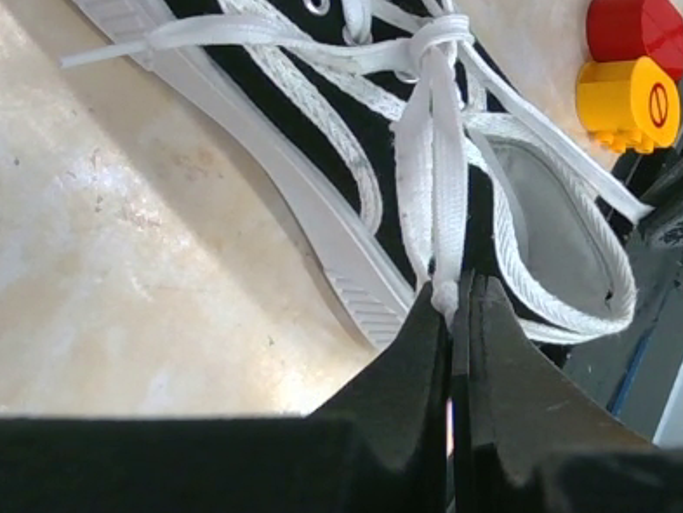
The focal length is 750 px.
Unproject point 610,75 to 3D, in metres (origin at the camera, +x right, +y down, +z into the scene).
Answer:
(0.136, -0.092, 0.361)

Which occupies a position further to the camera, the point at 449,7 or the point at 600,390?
the point at 600,390

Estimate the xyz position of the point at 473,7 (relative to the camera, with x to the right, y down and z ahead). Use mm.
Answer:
(56, -106, 308)

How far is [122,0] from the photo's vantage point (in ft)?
0.591

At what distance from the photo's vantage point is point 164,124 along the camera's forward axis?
8.59 inches

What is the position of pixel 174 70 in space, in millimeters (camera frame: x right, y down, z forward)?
(-42, -48, 199)

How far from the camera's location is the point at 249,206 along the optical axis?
240 millimetres

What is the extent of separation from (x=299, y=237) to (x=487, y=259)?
7.2cm

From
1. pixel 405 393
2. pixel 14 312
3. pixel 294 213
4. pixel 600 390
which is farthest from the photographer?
pixel 600 390

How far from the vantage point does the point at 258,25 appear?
174mm

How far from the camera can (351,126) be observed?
191 millimetres

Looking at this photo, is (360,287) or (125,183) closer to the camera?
(125,183)

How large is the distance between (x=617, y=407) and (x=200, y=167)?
11.54 inches

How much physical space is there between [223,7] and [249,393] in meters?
0.124

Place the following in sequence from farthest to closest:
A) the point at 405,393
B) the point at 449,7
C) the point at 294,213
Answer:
1. the point at 294,213
2. the point at 449,7
3. the point at 405,393

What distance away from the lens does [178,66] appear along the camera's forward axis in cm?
19.6

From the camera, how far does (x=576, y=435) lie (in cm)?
7.6

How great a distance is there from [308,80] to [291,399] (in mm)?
116

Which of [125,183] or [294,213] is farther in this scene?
[294,213]

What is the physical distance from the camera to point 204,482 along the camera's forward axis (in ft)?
0.112

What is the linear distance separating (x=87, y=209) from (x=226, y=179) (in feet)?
0.140

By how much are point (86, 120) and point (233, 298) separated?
0.223 feet

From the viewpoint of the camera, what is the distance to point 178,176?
223mm
